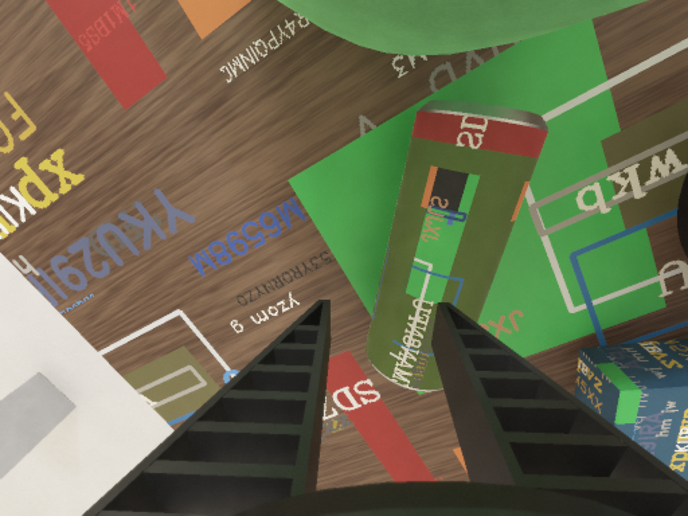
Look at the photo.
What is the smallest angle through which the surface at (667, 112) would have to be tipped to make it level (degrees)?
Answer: 0
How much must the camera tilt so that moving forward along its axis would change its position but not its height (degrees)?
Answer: 67
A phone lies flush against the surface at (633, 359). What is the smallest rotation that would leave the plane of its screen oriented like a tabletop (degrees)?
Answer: 90
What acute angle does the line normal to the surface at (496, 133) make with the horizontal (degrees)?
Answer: 89
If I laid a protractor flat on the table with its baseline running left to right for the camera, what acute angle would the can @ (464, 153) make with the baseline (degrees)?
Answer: 81
